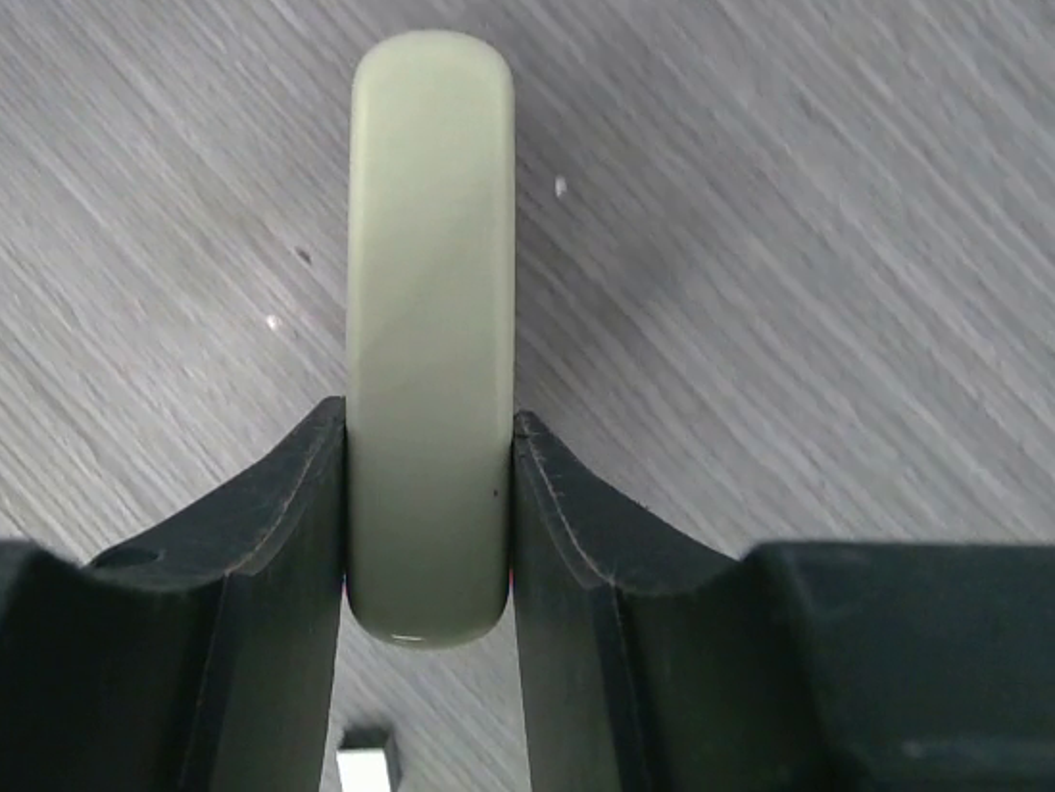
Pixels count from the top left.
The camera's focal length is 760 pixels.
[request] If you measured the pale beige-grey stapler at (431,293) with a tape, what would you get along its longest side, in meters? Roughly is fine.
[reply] 0.10 m
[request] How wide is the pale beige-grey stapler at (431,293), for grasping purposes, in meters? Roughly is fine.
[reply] 0.03 m
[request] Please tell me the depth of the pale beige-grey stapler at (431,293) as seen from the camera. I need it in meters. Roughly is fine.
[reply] 0.12 m
